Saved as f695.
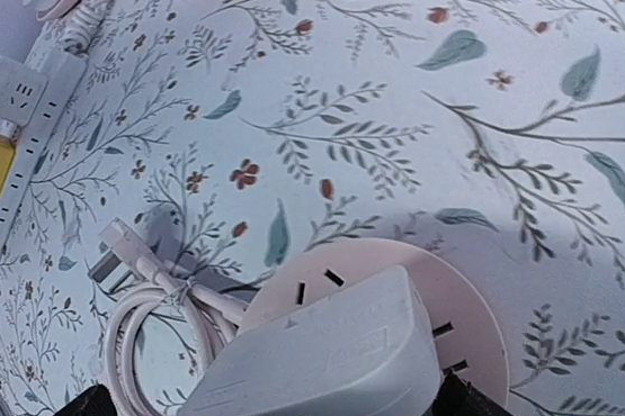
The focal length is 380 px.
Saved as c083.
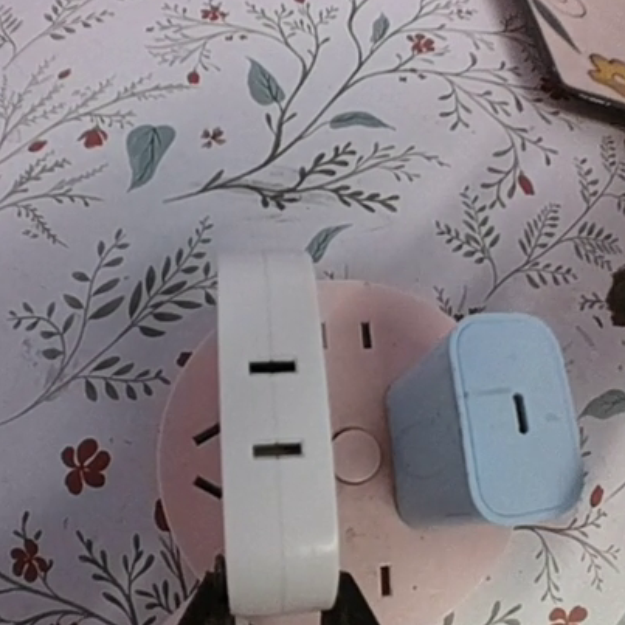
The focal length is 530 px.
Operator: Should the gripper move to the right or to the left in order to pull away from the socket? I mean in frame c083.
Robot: Left
